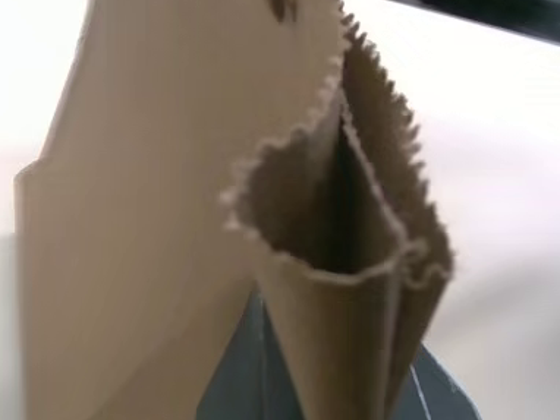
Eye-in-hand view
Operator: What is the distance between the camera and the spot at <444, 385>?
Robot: 7 centimetres
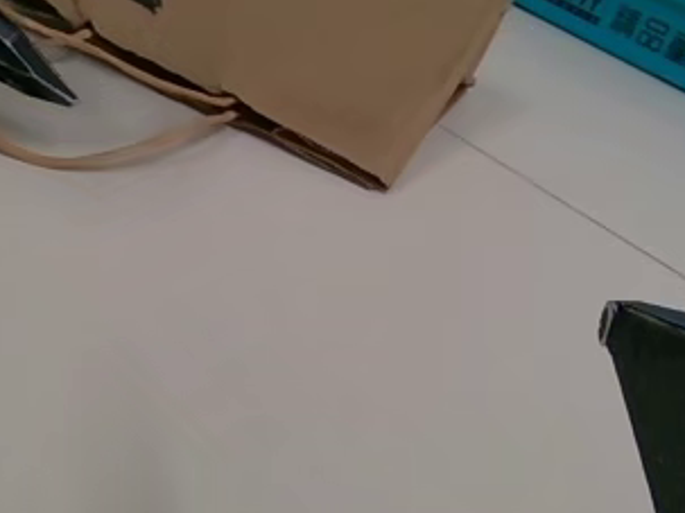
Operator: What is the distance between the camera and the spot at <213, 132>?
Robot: 35 centimetres
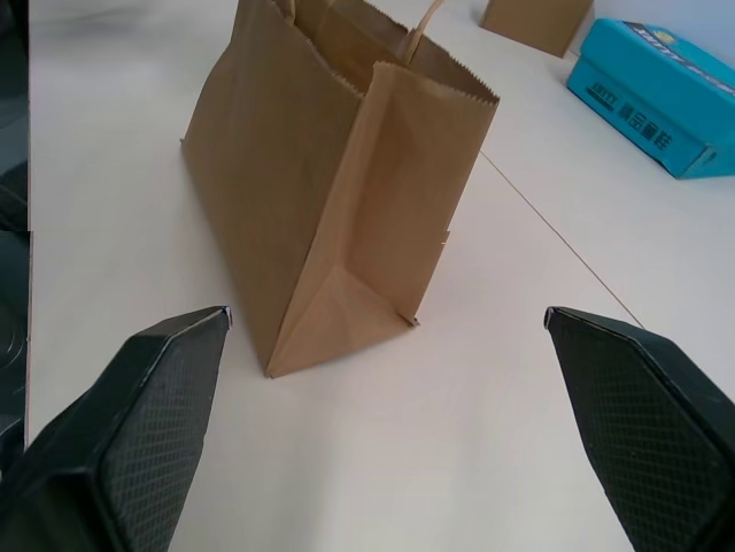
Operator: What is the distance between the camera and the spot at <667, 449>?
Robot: 6 centimetres
